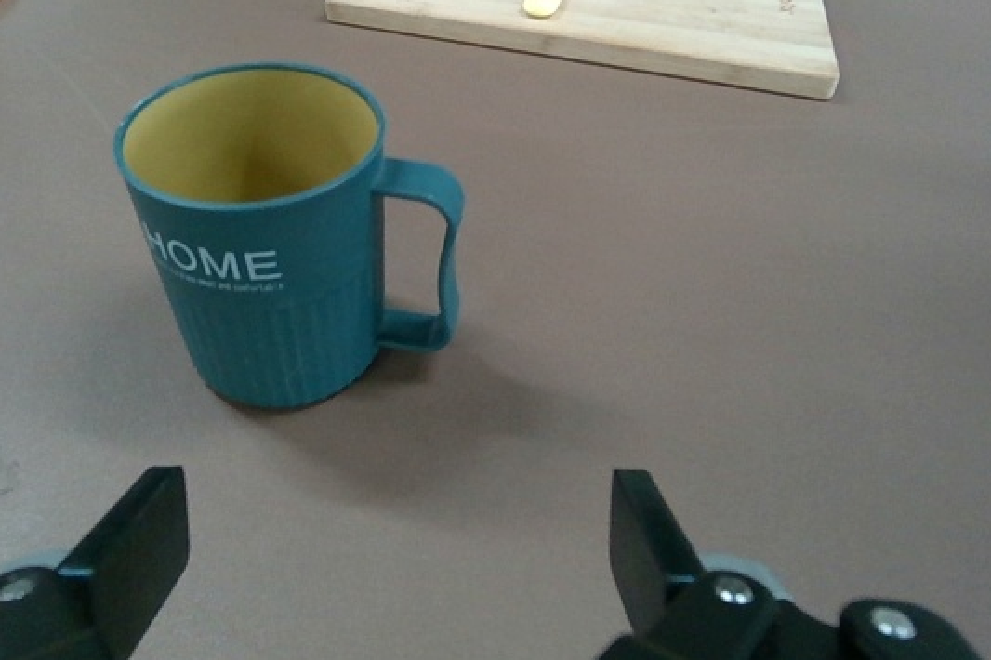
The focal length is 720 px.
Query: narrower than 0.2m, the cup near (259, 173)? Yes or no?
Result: yes
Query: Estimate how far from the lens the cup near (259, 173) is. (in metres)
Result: 0.276m
